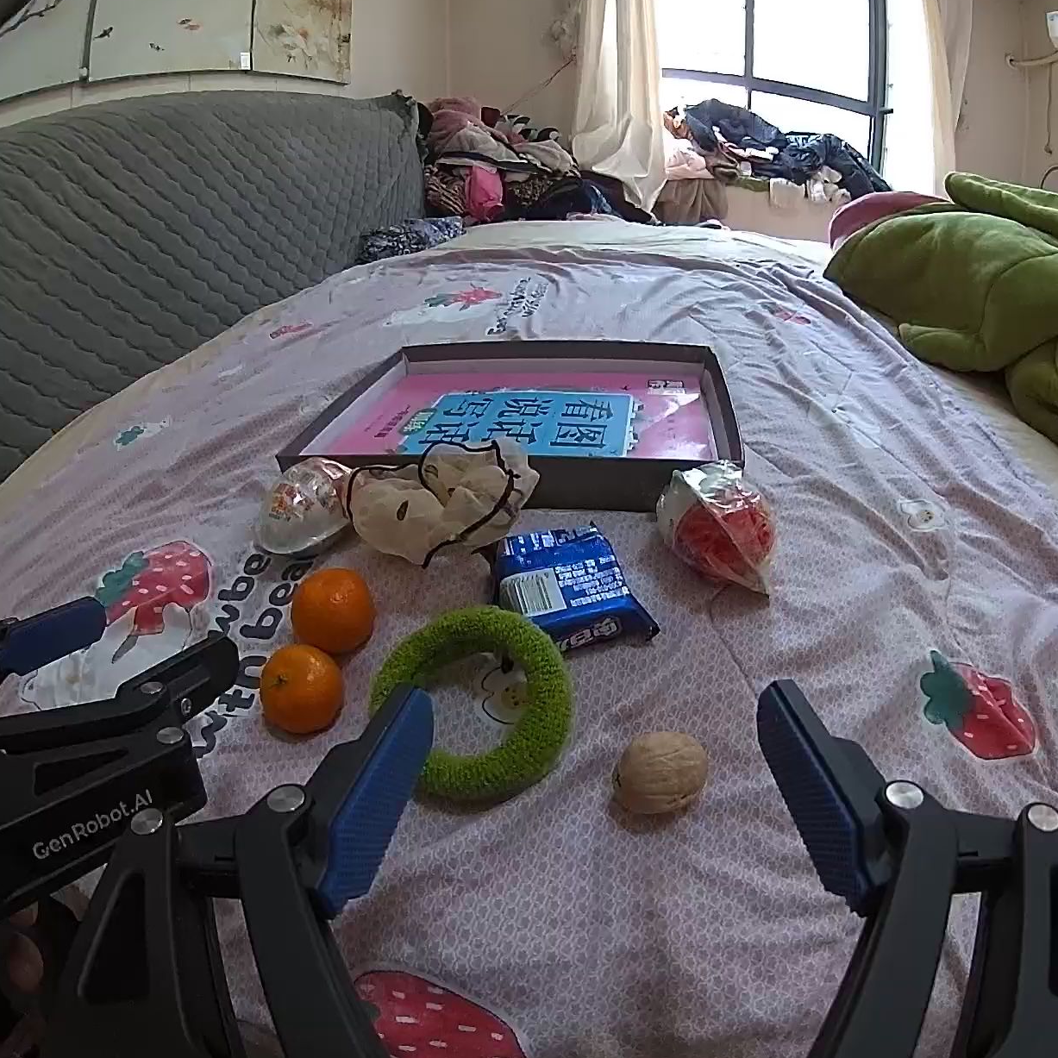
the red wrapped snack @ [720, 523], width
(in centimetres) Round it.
approx. 6 centimetres
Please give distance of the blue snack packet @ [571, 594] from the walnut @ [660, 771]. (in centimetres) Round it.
approx. 8 centimetres
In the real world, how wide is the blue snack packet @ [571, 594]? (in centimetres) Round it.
approx. 6 centimetres
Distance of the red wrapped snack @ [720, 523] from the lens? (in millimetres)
approx. 220 millimetres
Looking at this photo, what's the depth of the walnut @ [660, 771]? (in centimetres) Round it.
approx. 16 centimetres
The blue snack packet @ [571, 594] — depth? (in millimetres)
approx. 215 millimetres
